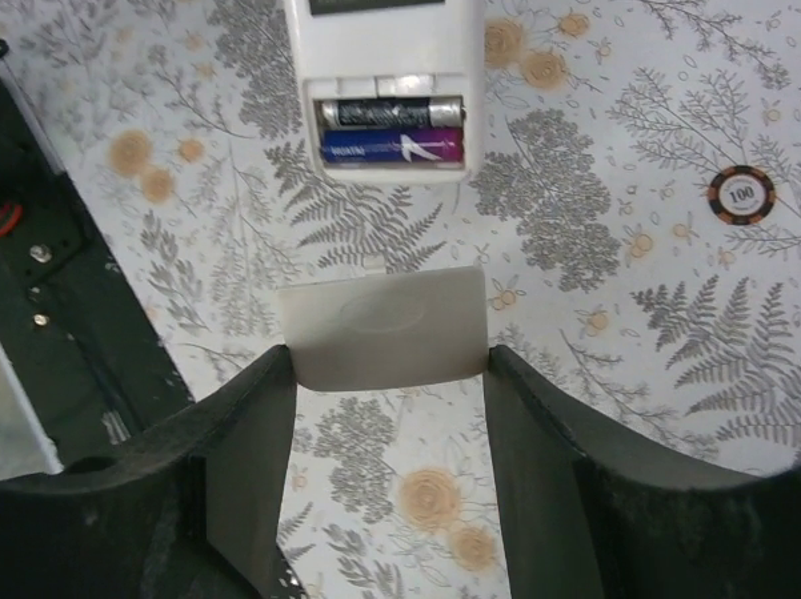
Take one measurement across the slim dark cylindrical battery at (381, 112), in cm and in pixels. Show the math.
Actual size ≈ 4.1 cm
Edges: (321, 113), (463, 112)
Apparent size = sqrt((463 - 321)^2 + (113 - 112)^2) = 142 px
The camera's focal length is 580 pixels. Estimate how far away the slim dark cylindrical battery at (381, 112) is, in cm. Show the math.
Distance = focal length * actual size / apparent size = 580 * 4.1 / 142 = 16.7 cm
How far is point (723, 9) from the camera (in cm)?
38.8
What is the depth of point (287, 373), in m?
0.132
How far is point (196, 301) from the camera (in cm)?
43.9
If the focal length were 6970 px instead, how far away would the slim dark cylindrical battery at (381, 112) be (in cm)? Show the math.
Distance = focal length * actual size / apparent size = 6970 * 4.1 / 142 = 201.2 cm
